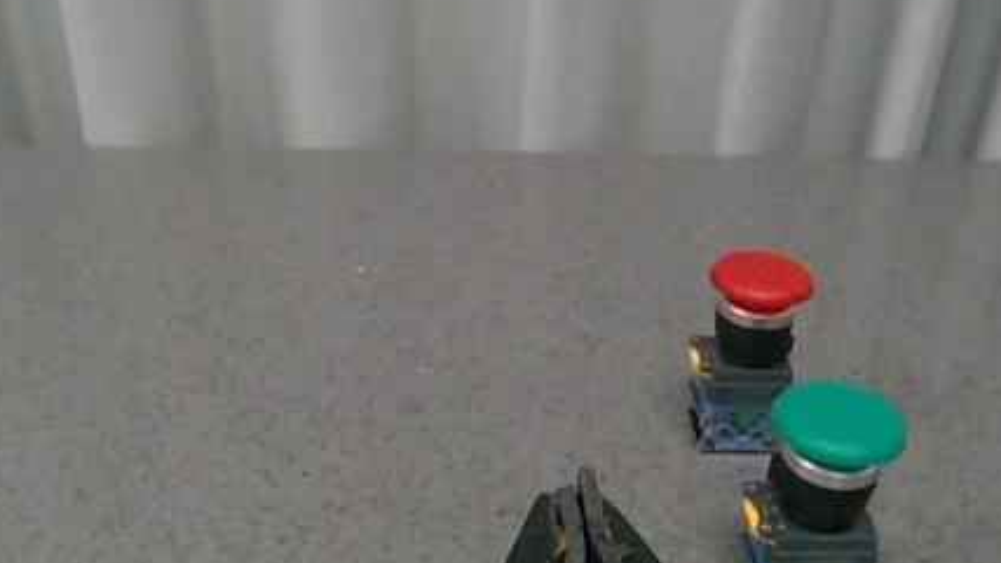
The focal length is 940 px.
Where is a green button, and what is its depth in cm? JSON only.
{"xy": [842, 428], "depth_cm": 26.9}
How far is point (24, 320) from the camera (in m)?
0.46
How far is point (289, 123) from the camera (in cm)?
67.2
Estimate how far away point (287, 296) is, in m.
0.48
